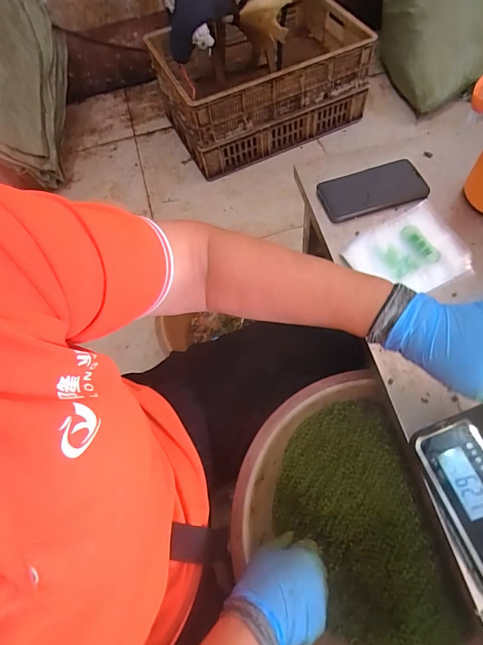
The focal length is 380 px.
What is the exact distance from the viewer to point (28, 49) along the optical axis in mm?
1322

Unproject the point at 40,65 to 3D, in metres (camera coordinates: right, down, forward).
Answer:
(-0.692, -0.899, 1.339)

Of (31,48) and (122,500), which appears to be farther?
(31,48)

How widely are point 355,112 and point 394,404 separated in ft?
4.14

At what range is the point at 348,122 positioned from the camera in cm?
135.3

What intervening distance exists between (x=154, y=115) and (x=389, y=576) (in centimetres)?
172.1

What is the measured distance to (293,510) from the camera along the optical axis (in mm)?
546

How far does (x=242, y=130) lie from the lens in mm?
1181

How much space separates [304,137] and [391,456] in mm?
1168

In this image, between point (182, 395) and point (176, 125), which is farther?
point (176, 125)

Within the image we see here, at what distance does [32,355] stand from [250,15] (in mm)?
1157

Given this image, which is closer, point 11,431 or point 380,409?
point 11,431

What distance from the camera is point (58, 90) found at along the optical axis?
4.465 feet

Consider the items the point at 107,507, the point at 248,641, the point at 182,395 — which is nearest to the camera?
the point at 107,507

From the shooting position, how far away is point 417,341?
0.29 m

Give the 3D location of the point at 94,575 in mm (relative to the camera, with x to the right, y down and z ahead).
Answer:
(-93, 162, 257)

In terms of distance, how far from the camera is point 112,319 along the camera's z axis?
0.31m

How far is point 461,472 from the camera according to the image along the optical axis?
36.0cm

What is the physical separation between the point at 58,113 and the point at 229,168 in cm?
66.5

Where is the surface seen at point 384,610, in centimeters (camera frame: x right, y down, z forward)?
(18.6, 36.5, 48.8)

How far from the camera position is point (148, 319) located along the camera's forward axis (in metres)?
0.99

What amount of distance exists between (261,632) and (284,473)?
233mm

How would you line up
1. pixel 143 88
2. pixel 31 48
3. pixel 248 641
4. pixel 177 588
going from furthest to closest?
pixel 143 88
pixel 31 48
pixel 177 588
pixel 248 641
